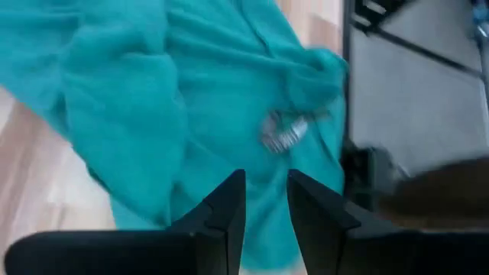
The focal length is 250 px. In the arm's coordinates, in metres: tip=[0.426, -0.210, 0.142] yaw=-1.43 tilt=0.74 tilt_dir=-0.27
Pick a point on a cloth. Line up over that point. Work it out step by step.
Cloth: at (155, 77)
Going straight down, the gripper lands at: (207, 204)
Gap right in the image ≈ -0.060 m
Gap up in the image ≈ 0.114 m
Image right, in the arm's axes = (cos(yaw), sin(yaw)) = (cos(-1.43), sin(-1.43)) = (0.140, -0.990)
Image up, in the arm's axes = (-sin(yaw), cos(yaw)) = (0.990, 0.140)
Move = gap right * image right + gap up * image up = -0.060 * (0.140, -0.990) + 0.114 * (0.990, 0.140) = (0.104, 0.075) m
Goal = tip + move = (0.426, -0.210) + (0.104, 0.075) = (0.530, -0.135) m
Length of the move = sqrt(0.104^2 + 0.075^2) = 0.128 m
Lined up before the move (within 0.02 m)? 0.128 >= 0.02, so no
